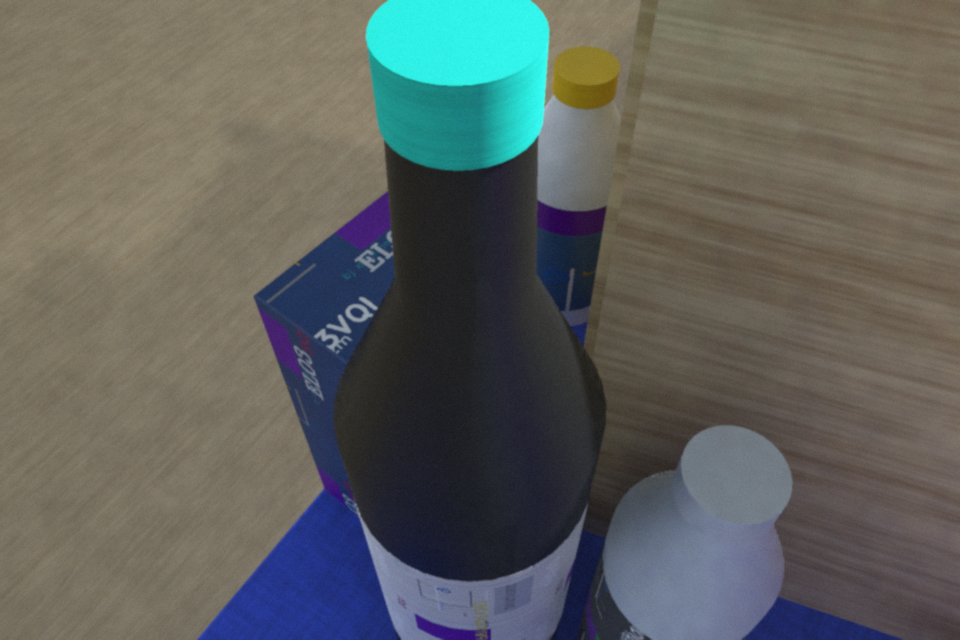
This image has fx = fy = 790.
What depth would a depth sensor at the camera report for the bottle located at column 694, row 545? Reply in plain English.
Roughly 22.8 cm.

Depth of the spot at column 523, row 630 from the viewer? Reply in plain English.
About 27.7 cm from the camera.

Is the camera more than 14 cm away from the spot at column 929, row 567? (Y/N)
Y

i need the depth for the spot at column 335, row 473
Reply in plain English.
Its depth is about 37.0 cm.

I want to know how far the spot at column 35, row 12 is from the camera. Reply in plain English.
Estimated at 218.8 cm.

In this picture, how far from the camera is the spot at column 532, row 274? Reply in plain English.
I'd say 16.9 cm.

